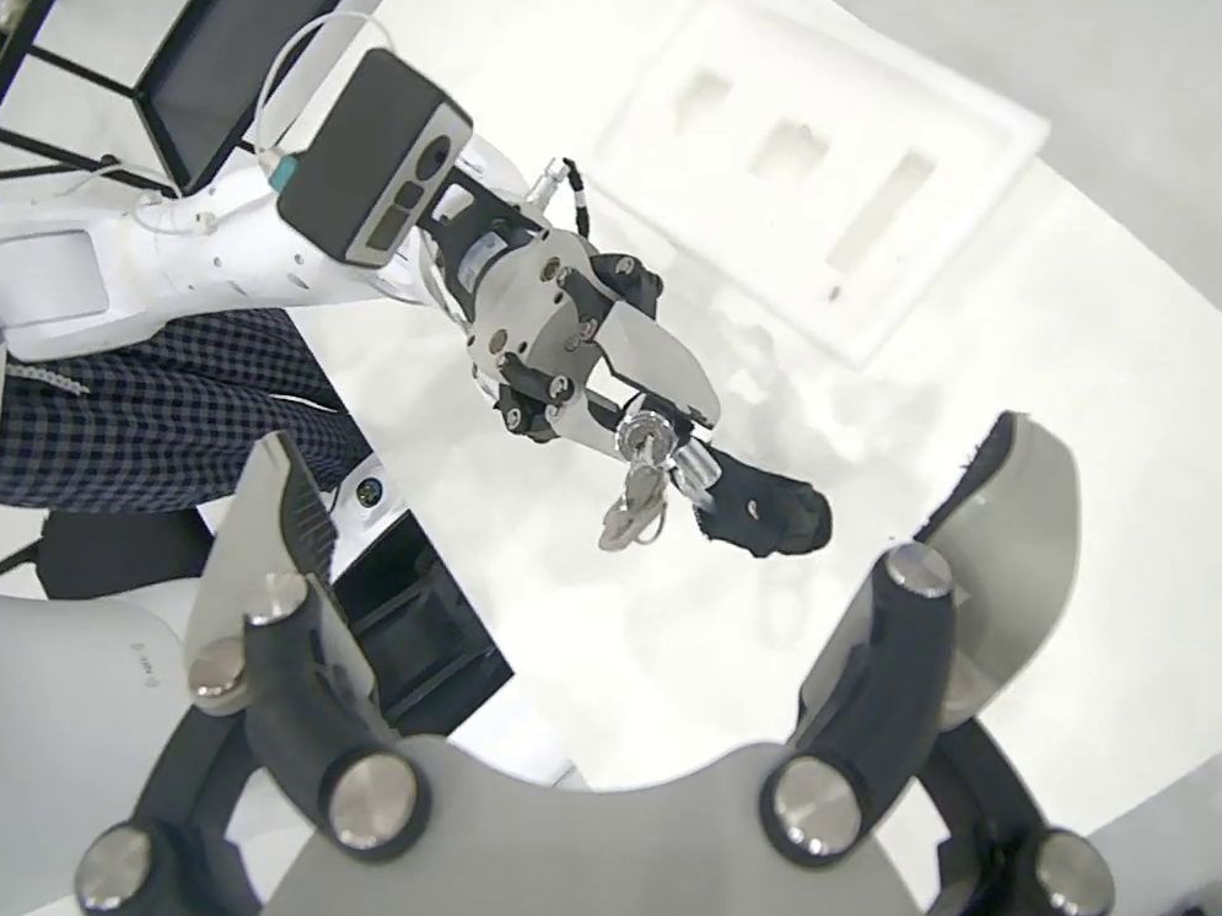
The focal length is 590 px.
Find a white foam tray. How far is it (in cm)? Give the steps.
Pixel: (822, 163)
Endpoints: (725, 274), (885, 39)
Span in pixels = √((885 - 725)² + (274 - 39)²) = 284 px
Real span ≈ 21.3 cm
Depth = focal length × real span / span in pixels = 590 × 21.3 / 284 = 44.2 cm
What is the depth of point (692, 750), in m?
0.481
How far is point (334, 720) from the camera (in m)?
0.062
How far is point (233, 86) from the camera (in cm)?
106.6
